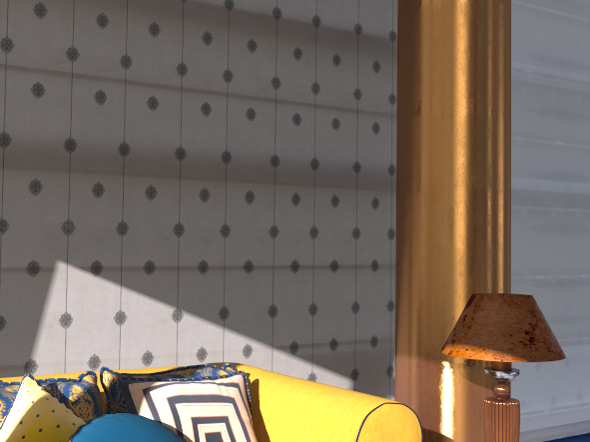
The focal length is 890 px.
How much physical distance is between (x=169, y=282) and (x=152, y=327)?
0.26 m

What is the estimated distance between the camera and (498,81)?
381 centimetres

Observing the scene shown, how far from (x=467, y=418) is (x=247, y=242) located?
75.2 inches

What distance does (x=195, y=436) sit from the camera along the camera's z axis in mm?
2849

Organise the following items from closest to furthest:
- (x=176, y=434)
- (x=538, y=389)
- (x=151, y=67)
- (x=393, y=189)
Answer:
(x=176, y=434) → (x=151, y=67) → (x=393, y=189) → (x=538, y=389)

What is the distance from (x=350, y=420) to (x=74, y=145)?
7.74 feet

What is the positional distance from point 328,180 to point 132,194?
139 centimetres

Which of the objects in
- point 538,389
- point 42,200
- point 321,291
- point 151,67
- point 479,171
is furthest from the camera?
point 538,389

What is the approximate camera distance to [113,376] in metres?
3.05

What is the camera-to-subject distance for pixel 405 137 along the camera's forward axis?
153 inches

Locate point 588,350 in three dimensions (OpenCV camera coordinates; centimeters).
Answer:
(226, 100, 697)

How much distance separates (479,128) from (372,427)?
148 centimetres

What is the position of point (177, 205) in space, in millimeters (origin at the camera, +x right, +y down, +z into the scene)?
(-658, -89, 4916)

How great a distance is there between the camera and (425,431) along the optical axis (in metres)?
3.77

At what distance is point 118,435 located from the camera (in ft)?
8.42

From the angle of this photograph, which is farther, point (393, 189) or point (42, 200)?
point (393, 189)

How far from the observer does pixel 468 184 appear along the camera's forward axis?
3.75 metres

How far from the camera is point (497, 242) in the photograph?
12.5 ft

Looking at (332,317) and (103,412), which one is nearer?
(103,412)

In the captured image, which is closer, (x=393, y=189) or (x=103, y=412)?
(x=103, y=412)

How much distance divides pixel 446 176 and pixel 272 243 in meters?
1.77

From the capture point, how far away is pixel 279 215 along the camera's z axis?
5.35 metres

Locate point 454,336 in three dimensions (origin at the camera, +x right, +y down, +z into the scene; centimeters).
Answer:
(58, 42, 328)
